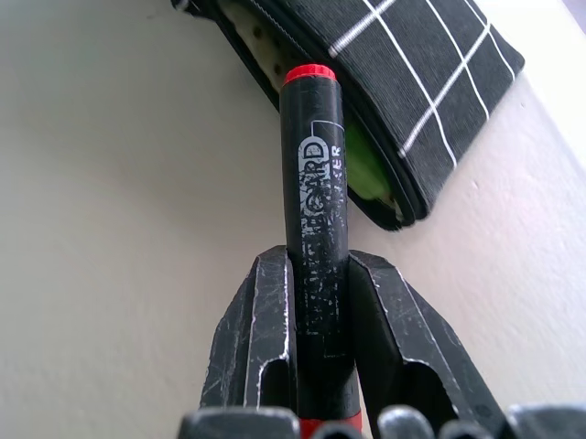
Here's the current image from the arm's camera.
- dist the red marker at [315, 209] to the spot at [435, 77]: 10 cm
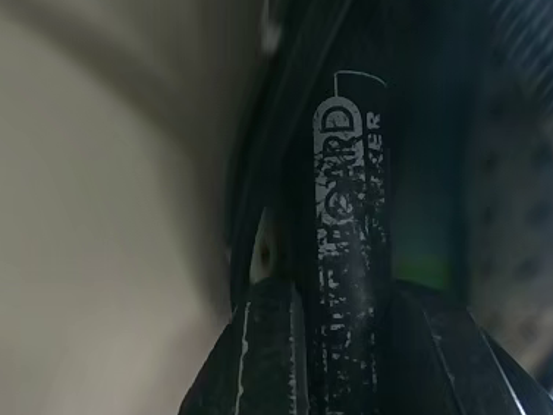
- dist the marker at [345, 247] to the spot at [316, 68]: 3 cm
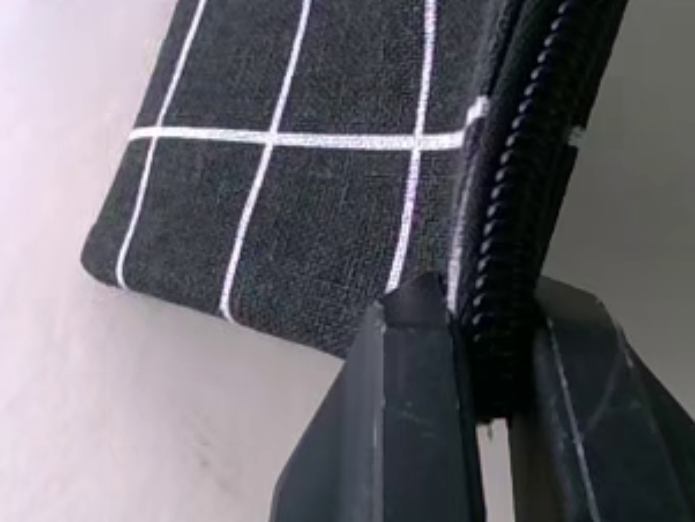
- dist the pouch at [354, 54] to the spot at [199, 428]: 7 cm
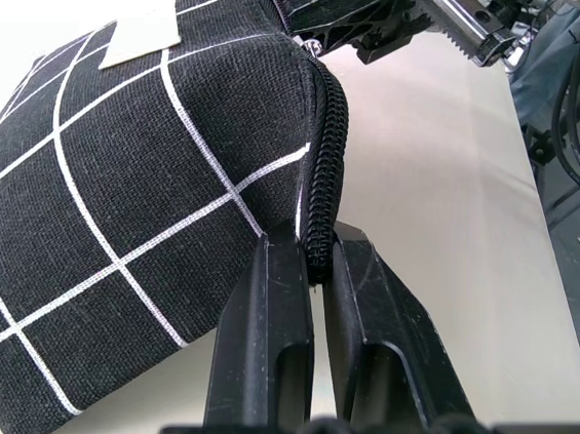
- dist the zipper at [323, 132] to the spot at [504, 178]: 28 cm
